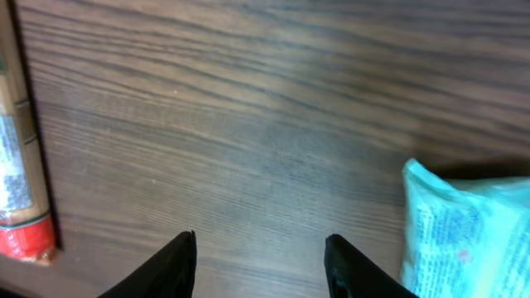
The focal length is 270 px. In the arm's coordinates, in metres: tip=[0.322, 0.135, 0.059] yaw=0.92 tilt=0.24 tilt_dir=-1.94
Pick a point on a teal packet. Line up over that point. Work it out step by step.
Teal packet: pixel (466, 260)
Going straight down, the gripper lands at: (289, 157)
Gap right in the image ≈ 0.097 m
Gap up in the image ≈ -0.042 m
Image right, in the arm's axes = (cos(yaw), sin(yaw)) = (cos(0.92), sin(0.92)) = (0.606, 0.796)
Image up, in the arm's axes = (-sin(yaw), cos(yaw)) = (-0.796, 0.606)
Move = gap right × image right + gap up × image up = 0.097 × (0.606, 0.796) + (-0.042) × (-0.796, 0.606) = (0.092, 0.052) m
Target = tip + move = (0.322, 0.135) + (0.092, 0.052) = (0.414, 0.187) m
Length of the move = √(0.092² + 0.052²) = 0.106 m
Already lined up (within 0.02 m)? 0.106 ≥ 0.02, so no
